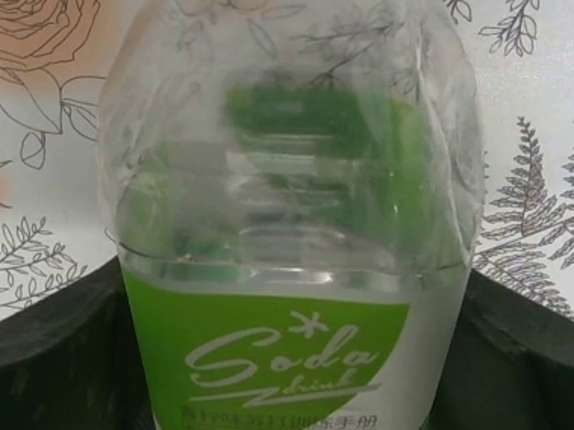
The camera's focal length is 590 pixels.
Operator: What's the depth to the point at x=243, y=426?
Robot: 9.9cm.
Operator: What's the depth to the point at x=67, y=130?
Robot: 13.4cm.
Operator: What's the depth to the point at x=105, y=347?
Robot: 9.4cm.
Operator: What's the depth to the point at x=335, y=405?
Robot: 9.5cm.
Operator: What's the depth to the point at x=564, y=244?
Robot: 15.4cm.
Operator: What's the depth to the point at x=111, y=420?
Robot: 9.7cm.
